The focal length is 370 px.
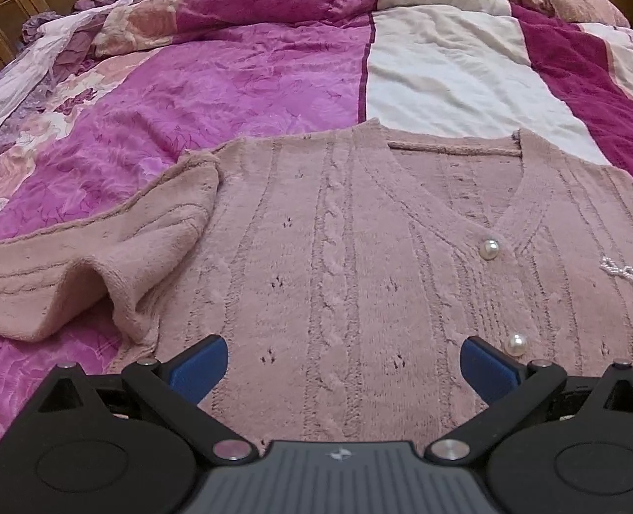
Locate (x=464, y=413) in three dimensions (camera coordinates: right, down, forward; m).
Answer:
(0.074, 0.080, 0.165)

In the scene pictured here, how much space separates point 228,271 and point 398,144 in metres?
0.19

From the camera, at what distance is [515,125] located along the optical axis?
0.34m

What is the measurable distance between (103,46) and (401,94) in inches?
26.35

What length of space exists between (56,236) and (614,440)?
36.1 centimetres

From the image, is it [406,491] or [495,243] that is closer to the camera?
[406,491]

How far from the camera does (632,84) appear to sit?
42.4cm

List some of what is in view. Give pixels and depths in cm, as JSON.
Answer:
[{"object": "pink cardigan", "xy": [392, 250], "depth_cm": 23.6}, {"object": "bedspread", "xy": [254, 92], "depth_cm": 41.9}]

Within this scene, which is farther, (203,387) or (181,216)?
(181,216)

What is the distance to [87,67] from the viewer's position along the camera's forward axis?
0.62 m

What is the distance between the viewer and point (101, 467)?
49 millimetres

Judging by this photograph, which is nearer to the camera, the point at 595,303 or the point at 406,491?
the point at 406,491

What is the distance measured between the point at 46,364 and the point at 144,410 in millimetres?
186

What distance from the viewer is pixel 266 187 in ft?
0.93

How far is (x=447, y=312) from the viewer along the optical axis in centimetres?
20.3

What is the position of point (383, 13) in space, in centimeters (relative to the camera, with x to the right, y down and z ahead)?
(11.8, -45.9, 57.9)

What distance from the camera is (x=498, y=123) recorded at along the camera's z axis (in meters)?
0.35

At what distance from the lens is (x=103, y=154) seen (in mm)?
346
